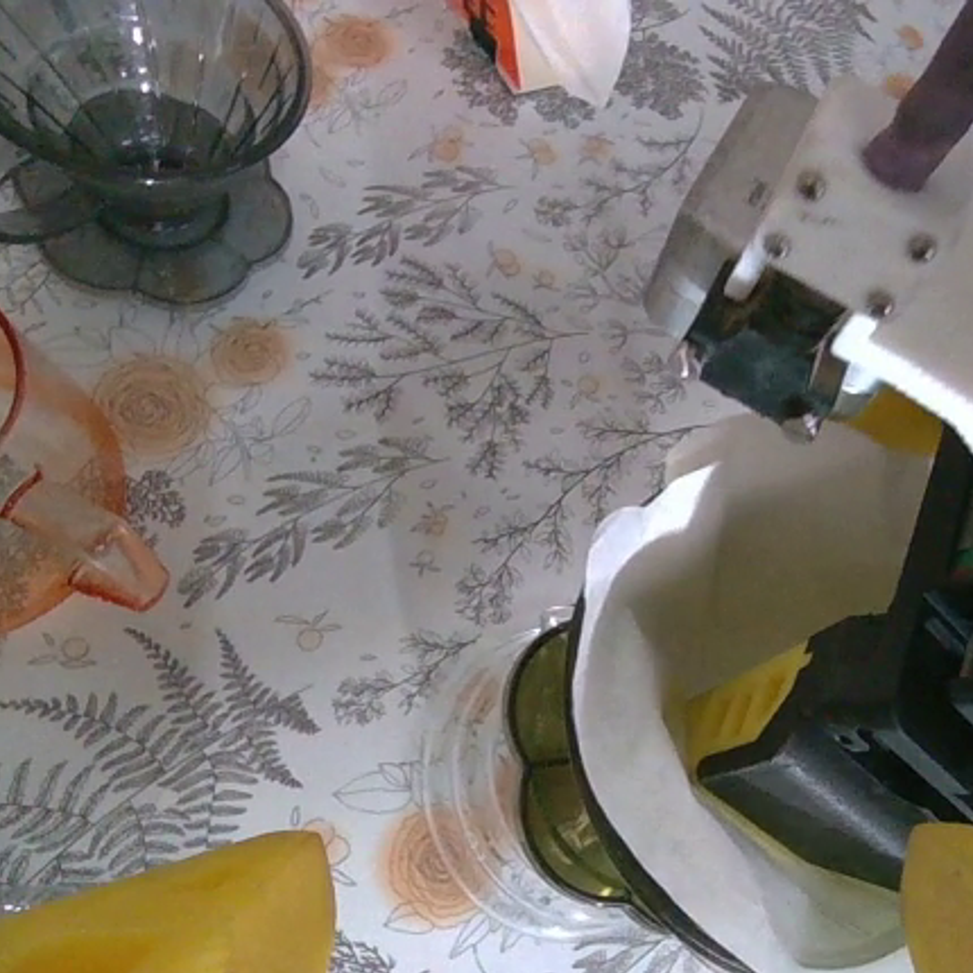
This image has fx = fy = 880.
> A tight bounding box around the white coffee filter @ 725,589 must grow to also include the olive dripper @ 548,765. Which side edge has to be pushed outward, the right or left one?
left
> In a 1x2 grid whose cells are indexed by increasing x, which cell contains the white coffee filter @ 725,589, column 0 or column 1?
column 1
